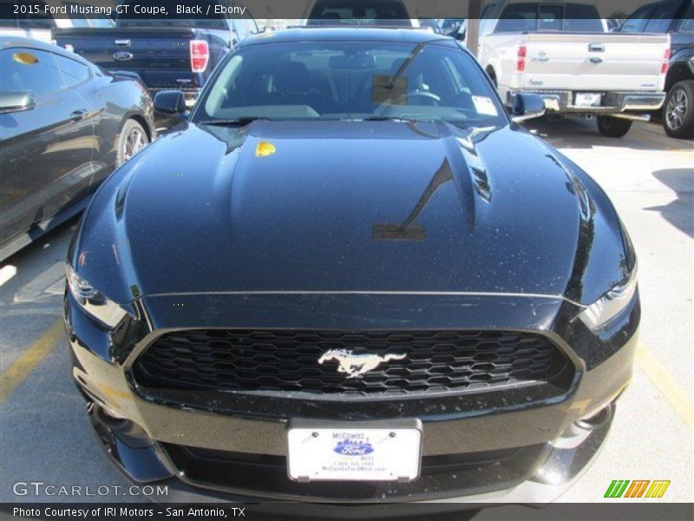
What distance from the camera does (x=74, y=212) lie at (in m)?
4.50

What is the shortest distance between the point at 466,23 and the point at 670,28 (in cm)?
449

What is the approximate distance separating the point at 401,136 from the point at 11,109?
2.54 meters

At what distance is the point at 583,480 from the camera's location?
2297 millimetres

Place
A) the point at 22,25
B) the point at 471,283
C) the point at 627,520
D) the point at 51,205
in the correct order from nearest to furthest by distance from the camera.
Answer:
1. the point at 471,283
2. the point at 627,520
3. the point at 51,205
4. the point at 22,25

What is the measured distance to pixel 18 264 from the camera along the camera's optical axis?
4.17 meters

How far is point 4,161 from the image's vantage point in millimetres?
3646

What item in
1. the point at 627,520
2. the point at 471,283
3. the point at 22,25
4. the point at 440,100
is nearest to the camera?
the point at 471,283

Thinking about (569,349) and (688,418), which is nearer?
(569,349)

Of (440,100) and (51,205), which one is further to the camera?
(51,205)

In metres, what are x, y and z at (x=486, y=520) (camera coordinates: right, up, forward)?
(0.48, -0.89, 2.10)

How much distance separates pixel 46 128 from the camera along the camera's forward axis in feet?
13.5

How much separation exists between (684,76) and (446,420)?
8840 millimetres

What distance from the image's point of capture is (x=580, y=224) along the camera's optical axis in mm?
2012

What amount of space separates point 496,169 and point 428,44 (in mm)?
1573

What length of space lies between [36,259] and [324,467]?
3.37 metres

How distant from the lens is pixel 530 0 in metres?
9.71

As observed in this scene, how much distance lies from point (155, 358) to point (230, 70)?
2253 mm

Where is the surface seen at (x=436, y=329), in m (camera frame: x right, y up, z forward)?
(0.24, -0.18, 1.62)

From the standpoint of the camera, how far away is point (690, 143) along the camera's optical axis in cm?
864

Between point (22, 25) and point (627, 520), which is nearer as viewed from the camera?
point (627, 520)

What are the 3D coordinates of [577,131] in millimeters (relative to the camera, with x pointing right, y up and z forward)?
(3648, 2040, 9656)

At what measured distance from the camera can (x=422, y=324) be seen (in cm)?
162
